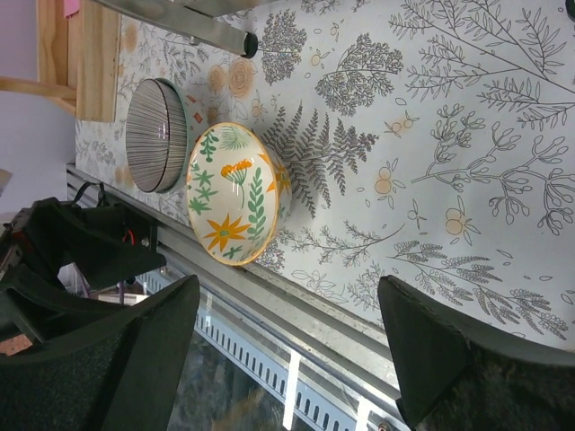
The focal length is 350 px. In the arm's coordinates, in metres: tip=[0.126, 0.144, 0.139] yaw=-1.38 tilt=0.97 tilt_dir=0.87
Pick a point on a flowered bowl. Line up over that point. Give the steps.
Flowered bowl: pixel (235, 193)
Going straight down, the gripper lands at: (421, 220)
Offset right in the image ≈ -0.185 m
Offset up in the image ≈ 0.008 m
Image right, in the arm's axes = (cos(yaw), sin(yaw)) = (cos(-1.38), sin(-1.38)) = (0.190, -0.982)
Image up, in the arm's axes = (-sin(yaw), cos(yaw)) = (0.982, 0.190)
Move = offset right * image right + offset up * image up = -0.185 * (0.190, -0.982) + 0.008 * (0.982, 0.190) = (-0.027, 0.183) m
Goal = tip + move = (0.126, 0.144) + (-0.027, 0.183) = (0.099, 0.327) m
Length of the move = sqrt((-0.027)^2 + 0.183^2) = 0.185 m
Lined up before the move (within 0.02 m)? 0.185 >= 0.02, so no
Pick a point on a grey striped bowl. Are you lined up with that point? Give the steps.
Grey striped bowl: pixel (154, 135)
Going straight down, the gripper lands at: (421, 220)
Offset right in the image ≈ -0.302 m
Offset up in the image ≈ 0.071 m
Image right, in the arm's axes = (cos(yaw), sin(yaw)) = (cos(-1.38), sin(-1.38)) = (0.190, -0.982)
Image up, in the arm's axes = (-sin(yaw), cos(yaw)) = (0.982, 0.190)
Move = offset right * image right + offset up * image up = -0.302 * (0.190, -0.982) + 0.071 * (0.982, 0.190) = (0.012, 0.310) m
Goal = tip + move = (0.126, 0.144) + (0.012, 0.310) = (0.138, 0.454) m
Length of the move = sqrt(0.012^2 + 0.310^2) = 0.310 m
Lined up (within 0.02 m)? 0.310 >= 0.02, so no
